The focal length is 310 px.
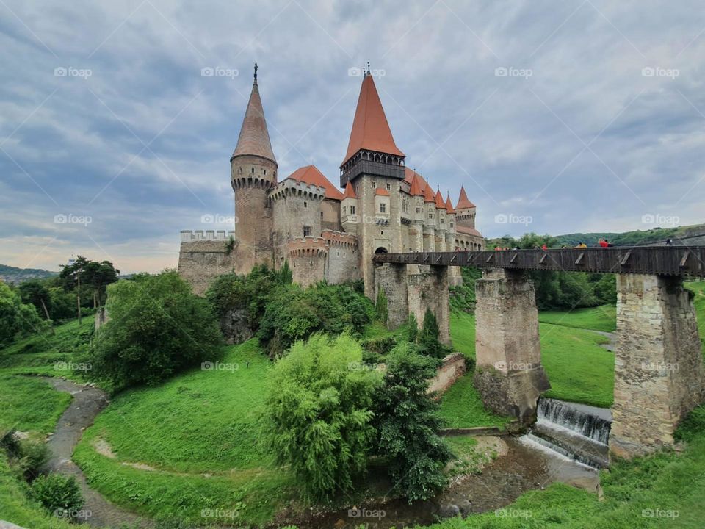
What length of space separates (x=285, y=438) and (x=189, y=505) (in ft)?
16.0

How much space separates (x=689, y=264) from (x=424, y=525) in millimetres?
11142

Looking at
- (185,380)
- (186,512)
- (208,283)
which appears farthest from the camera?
(208,283)

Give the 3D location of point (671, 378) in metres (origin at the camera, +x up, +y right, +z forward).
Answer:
(-3.44, 9.66, 9.26)

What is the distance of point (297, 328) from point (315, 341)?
333 inches

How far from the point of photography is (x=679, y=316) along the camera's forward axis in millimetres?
10031

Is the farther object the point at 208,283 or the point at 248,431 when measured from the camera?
the point at 208,283

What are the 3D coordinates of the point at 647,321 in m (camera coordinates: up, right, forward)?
(-1.79, 9.29, 9.63)

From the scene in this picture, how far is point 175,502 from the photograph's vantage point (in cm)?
1108

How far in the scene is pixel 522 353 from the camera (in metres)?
15.8

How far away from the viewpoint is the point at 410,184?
126 feet

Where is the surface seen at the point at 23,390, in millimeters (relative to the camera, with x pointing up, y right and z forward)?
(-9306, -24336, 22594)

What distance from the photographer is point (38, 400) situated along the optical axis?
20.8 m

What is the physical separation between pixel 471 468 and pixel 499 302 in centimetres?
751

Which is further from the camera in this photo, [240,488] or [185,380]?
[185,380]

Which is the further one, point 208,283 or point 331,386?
point 208,283

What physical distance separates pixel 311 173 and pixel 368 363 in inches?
898

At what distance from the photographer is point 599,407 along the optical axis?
46.6 feet

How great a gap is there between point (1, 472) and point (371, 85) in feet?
126

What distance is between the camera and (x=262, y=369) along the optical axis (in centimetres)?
2075

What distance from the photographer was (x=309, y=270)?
2736 cm

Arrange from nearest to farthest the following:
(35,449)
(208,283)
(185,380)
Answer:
(35,449)
(185,380)
(208,283)

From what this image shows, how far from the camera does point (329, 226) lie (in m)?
32.4
